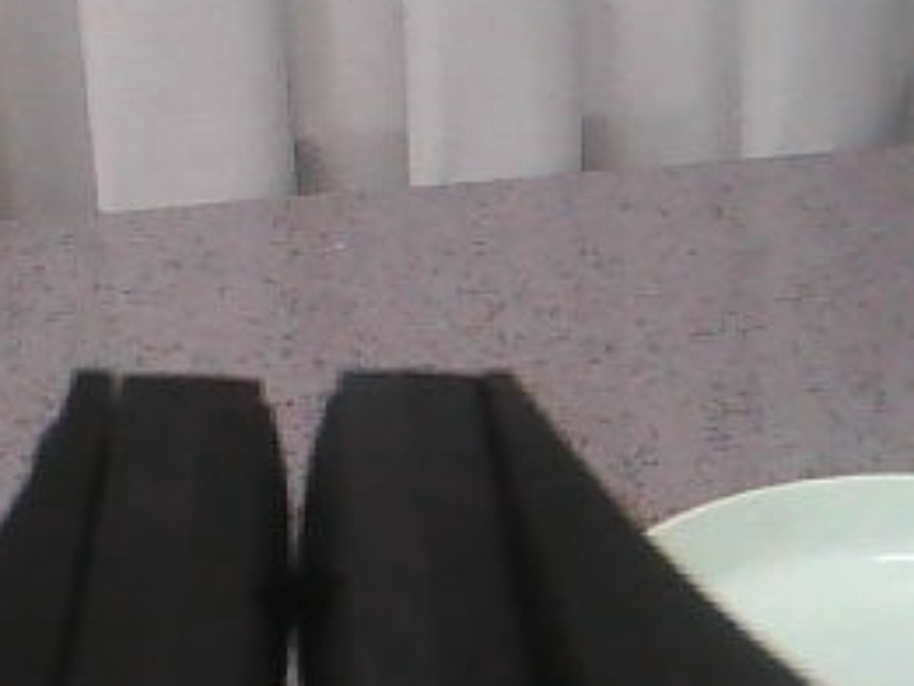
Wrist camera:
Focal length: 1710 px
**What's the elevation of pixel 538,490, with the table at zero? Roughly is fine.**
Relative to the table, the height of pixel 538,490 is 21 cm.

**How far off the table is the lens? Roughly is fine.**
The lens's height over the table is 26 cm.

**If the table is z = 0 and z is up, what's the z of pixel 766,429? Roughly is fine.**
Relative to the table, the height of pixel 766,429 is 0 cm.

